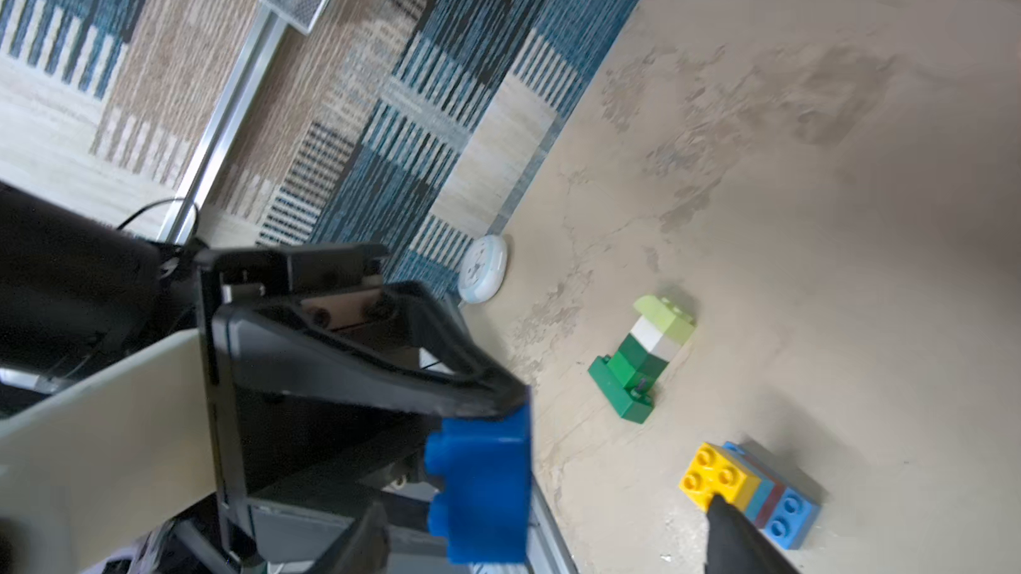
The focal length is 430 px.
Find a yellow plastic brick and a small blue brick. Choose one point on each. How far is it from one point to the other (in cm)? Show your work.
Yellow plastic brick: at (715, 474), depth ≈ 24.8 cm
Small blue brick: at (795, 513), depth ≈ 26.0 cm
Difference across the image ≈ 6.1 cm
Depth difference = 26.0 − 24.8 = 1.2 cm
Straight-line distance = √(difference across the image² + depth difference²) = √(6.1² + 1.2²) = 6.2 cm
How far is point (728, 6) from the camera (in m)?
0.494
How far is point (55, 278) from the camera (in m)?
0.138
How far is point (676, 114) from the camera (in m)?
0.497
